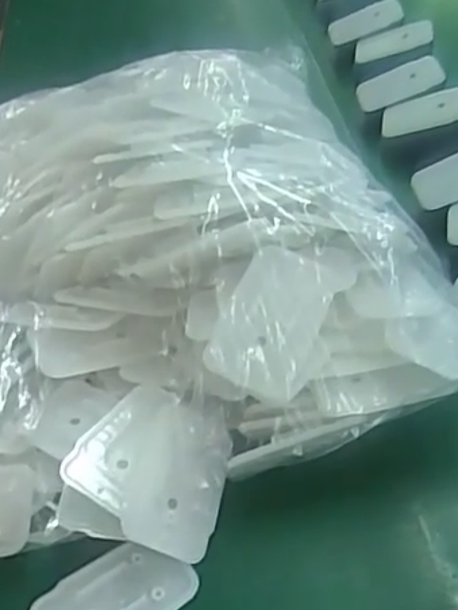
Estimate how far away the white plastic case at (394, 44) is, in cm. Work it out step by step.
Opposite edges: (354, 55), (433, 30)
Physical size ≈ 7.3 cm
Size in the image = √((433 − 354)² + (55 − 30)²) = 83 px
Focal length ≈ 760 px
Distance from the camera = focal length × physical size ÷ size in the image = 760 × 7.3 ÷ 83 = 66.8 cm
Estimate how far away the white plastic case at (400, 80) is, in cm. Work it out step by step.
Opposite edges: (357, 100), (442, 68)
Physical size ≈ 7.2 cm
Size in the image = √((442 − 357)² + (100 − 68)²) = 91 px
Distance from the camera = focal length × physical size ÷ size in the image = 760 × 7.2 ÷ 91 = 60.1 cm
